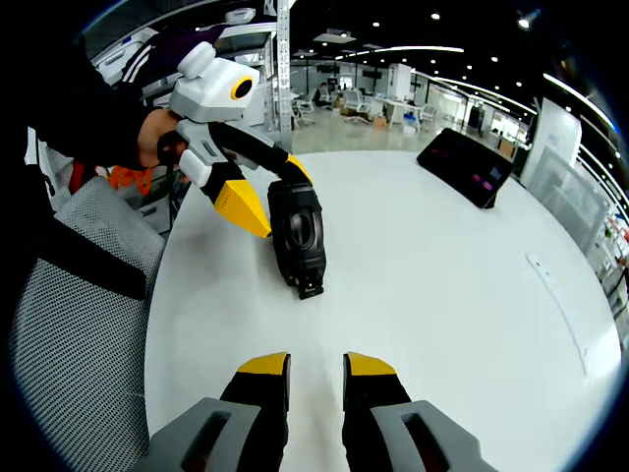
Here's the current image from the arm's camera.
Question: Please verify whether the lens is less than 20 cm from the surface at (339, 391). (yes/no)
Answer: Yes

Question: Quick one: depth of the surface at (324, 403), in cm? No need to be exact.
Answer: 13 cm.

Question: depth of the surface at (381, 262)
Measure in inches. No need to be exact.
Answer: Estimated at 9 in.

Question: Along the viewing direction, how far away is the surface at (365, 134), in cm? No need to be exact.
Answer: About 284 cm.

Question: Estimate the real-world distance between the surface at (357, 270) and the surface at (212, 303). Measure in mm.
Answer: approx 161 mm

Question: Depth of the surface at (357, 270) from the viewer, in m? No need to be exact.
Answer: 0.23 m.

